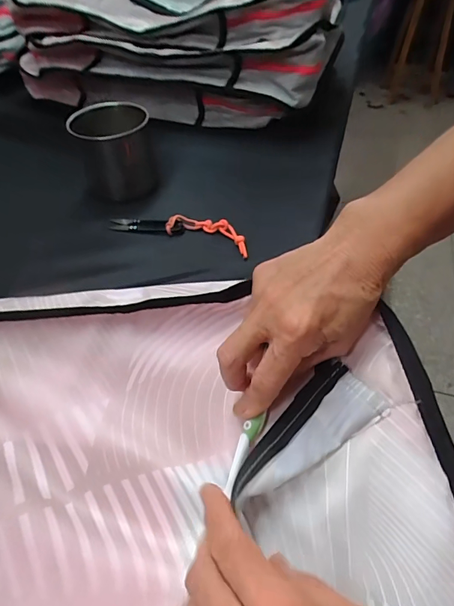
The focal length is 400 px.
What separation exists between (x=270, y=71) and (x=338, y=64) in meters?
0.30

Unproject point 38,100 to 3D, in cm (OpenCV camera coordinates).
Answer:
(-36.0, -38.6, 76.4)

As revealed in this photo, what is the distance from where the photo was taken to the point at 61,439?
274 millimetres

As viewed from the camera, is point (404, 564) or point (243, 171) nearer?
point (404, 564)

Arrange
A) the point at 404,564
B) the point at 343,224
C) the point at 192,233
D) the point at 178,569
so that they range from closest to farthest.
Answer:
1. the point at 404,564
2. the point at 178,569
3. the point at 343,224
4. the point at 192,233

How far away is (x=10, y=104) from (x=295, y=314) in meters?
0.80

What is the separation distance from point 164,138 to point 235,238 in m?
0.26

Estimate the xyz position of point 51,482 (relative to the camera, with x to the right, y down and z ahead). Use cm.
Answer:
(-11.6, 11.9, 26.5)

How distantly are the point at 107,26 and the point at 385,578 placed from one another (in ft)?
2.58

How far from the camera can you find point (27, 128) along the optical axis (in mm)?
686

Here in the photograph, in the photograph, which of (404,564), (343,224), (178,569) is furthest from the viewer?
(343,224)

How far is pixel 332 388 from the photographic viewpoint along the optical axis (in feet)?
0.89

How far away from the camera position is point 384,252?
25.4 cm

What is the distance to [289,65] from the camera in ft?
1.86

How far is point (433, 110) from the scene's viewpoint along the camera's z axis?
7.875 feet

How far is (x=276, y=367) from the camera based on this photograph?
0.24 meters

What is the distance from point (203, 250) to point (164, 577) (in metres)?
0.33

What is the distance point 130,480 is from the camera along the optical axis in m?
0.26

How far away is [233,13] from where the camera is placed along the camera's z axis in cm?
59.6

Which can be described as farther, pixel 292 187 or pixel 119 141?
pixel 292 187

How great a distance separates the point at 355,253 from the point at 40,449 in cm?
24.9

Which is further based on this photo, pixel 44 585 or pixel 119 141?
pixel 119 141

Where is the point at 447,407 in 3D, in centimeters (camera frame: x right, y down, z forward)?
(61.1, 28.9, 110.7)
